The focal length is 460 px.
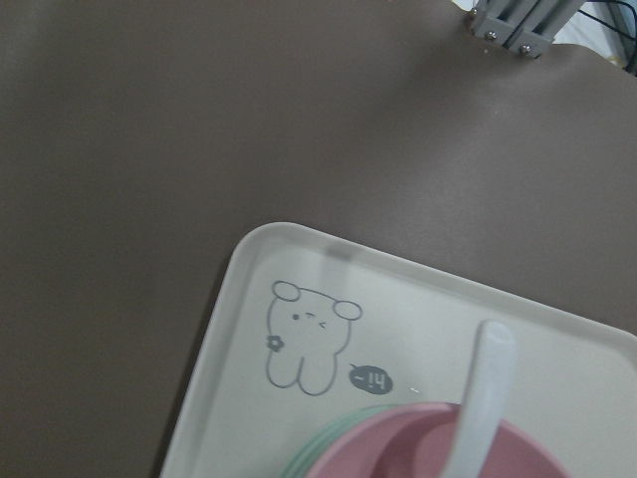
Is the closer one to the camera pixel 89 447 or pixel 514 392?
pixel 89 447

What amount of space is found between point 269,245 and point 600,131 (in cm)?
30.7

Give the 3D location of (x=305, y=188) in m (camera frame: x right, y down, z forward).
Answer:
(-0.010, -0.037, 0.319)

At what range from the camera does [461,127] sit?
1.199 feet

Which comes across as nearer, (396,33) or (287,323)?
(287,323)

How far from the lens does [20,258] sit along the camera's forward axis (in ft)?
0.870

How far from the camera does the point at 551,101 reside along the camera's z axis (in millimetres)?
396

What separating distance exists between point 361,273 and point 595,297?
18.0 cm

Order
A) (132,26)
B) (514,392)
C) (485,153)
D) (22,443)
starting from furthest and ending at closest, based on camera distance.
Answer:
(485,153), (132,26), (514,392), (22,443)

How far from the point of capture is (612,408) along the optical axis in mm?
312

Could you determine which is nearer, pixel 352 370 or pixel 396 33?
pixel 352 370

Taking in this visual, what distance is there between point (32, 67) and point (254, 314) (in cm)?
22.1

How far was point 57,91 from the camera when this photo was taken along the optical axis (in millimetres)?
304

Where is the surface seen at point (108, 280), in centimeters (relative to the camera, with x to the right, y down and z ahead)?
(-12.3, 2.3, 27.2)

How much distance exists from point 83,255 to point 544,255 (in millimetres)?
314

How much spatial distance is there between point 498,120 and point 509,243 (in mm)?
106

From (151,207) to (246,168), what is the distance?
0.219 ft

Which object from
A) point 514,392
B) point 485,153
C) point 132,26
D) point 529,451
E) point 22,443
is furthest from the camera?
point 485,153

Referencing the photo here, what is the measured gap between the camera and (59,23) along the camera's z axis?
0.320 meters

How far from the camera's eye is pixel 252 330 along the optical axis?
0.916 ft

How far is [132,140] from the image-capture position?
0.996 feet

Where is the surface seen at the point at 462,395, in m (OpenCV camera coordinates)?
(0.091, 0.098, 0.294)

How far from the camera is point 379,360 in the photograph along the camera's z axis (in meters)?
0.290
